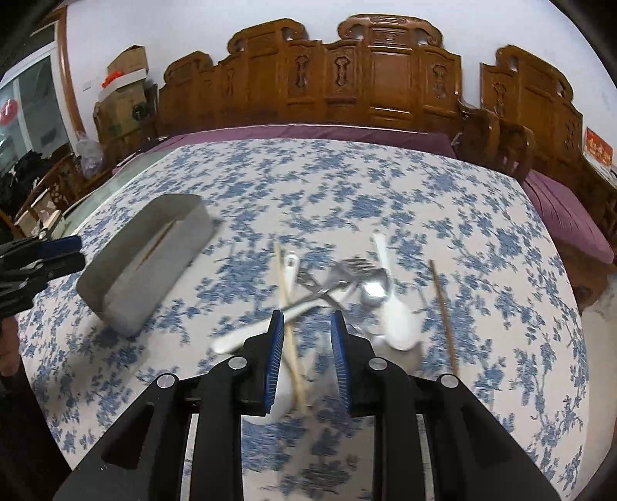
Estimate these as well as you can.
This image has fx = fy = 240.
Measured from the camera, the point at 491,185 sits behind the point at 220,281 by 111 mm.
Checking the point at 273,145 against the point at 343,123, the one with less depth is the point at 273,145.
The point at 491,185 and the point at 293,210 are 416 mm apart.
